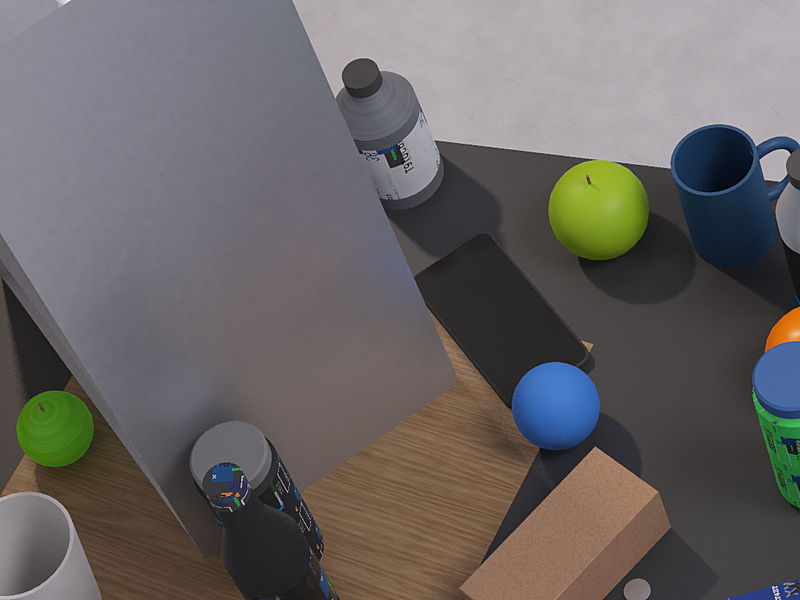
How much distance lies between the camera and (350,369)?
2.226m

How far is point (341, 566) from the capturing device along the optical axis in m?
2.249

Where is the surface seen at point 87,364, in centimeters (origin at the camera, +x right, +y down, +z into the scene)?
(-21.7, 4.5, 205.5)

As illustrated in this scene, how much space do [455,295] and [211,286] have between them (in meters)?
0.328

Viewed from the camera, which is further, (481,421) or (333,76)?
(333,76)

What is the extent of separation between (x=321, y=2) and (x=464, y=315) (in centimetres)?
114.4

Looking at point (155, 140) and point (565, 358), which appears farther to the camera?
point (565, 358)

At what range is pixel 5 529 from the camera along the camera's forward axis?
225.1 cm

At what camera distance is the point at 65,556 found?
2.283 m

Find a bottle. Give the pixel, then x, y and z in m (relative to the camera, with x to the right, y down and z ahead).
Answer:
[262,543], at (-0.096, 0.171, 2.076)

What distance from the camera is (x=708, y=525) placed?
2190 millimetres

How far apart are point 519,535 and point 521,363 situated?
185mm

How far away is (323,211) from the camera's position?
208.8 cm

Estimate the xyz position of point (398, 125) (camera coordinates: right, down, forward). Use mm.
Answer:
(-2, -138, 2342)

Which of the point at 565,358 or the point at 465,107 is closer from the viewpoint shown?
the point at 565,358

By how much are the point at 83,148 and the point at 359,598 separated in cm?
48.4

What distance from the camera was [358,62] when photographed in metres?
2.335

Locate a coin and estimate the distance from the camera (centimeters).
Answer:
(637,590), 217.3 centimeters

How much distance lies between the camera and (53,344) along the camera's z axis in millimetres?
2419
